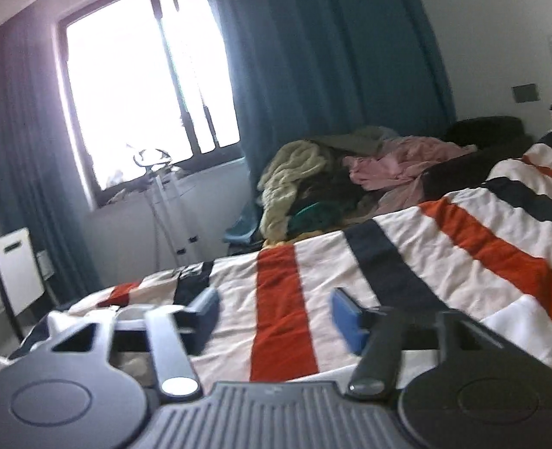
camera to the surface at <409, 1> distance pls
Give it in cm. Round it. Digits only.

164

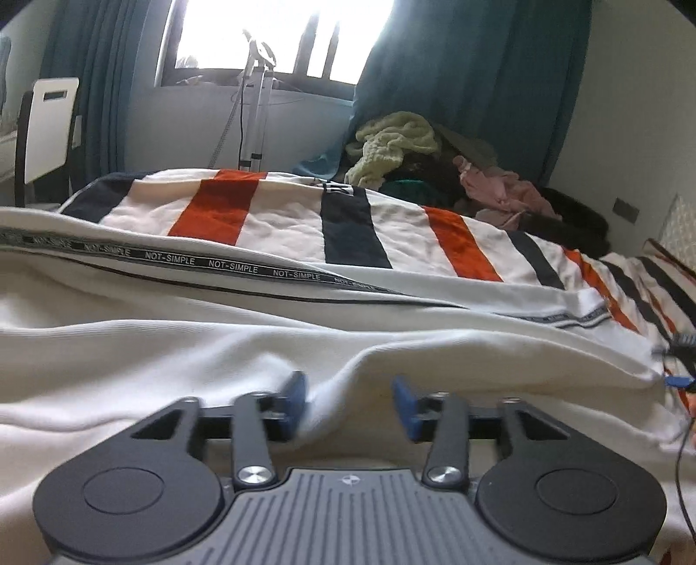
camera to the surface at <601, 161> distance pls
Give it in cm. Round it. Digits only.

142

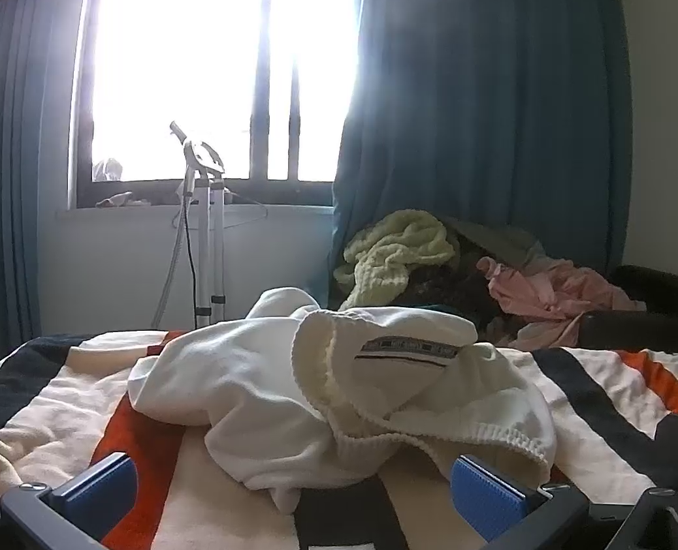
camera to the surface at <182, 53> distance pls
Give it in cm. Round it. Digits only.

189

